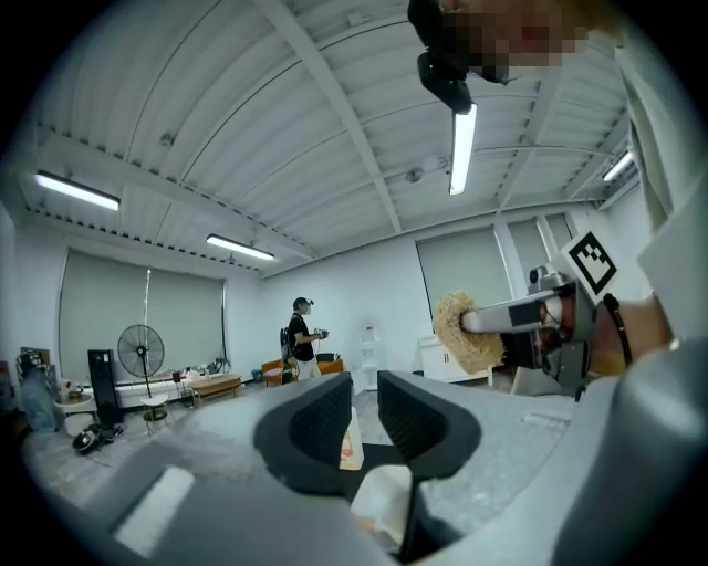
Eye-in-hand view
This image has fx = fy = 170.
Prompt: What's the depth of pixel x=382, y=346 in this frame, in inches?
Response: 110.2

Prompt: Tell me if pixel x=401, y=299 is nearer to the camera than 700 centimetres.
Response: yes

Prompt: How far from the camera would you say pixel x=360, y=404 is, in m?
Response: 2.099

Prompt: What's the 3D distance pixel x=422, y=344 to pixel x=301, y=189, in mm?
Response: 2569

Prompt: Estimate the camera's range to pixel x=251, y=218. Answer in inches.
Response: 80.3

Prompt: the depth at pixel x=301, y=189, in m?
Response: 1.771

